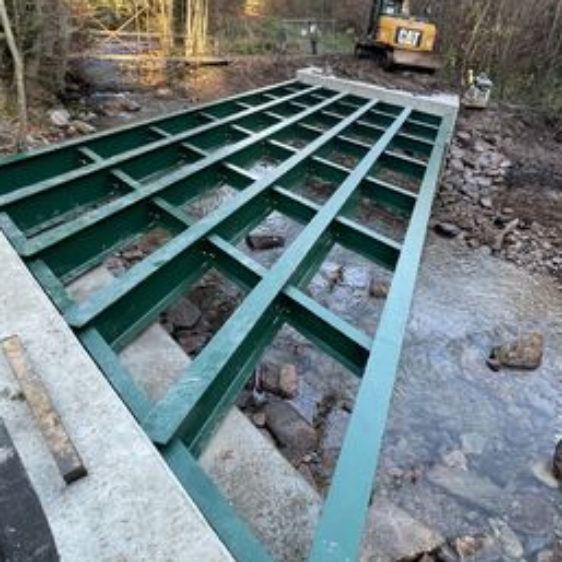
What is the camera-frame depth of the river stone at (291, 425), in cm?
240.8
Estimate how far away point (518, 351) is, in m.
3.217
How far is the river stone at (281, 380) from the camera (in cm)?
270.5
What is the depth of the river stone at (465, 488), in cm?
236.9
